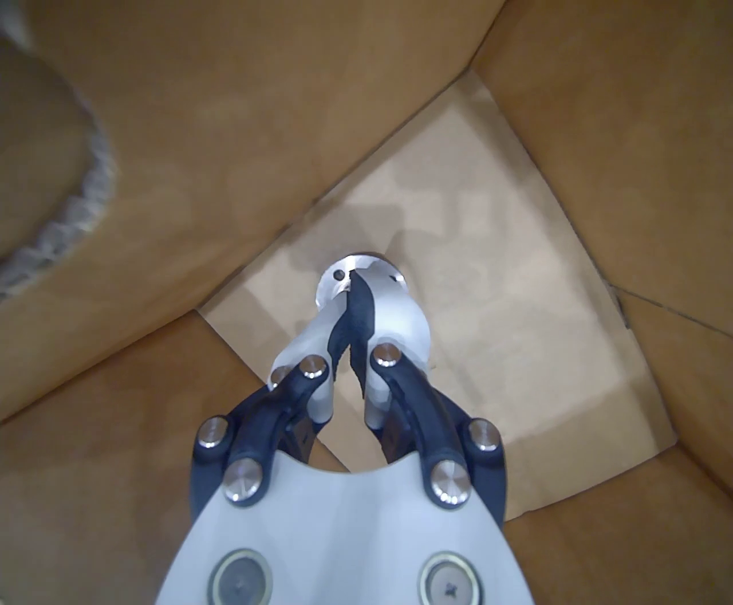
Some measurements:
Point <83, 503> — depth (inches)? 4 in from the camera.
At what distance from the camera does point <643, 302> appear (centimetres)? 12 cm or so.
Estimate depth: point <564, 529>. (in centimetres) Maybe 18 cm.
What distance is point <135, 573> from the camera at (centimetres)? The camera is 9 cm from point <135, 573>.
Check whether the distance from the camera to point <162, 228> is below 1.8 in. no
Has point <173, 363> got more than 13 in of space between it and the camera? no
